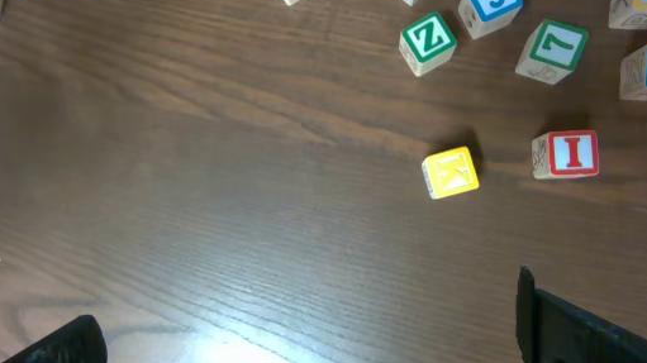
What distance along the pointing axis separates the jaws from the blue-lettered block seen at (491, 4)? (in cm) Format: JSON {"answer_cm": 24.4}
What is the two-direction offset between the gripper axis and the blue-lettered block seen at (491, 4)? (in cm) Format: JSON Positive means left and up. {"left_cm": -13.5, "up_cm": 6.9}
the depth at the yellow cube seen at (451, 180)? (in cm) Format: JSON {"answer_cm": 28.9}
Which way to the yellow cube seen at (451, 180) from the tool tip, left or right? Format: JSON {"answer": "right"}
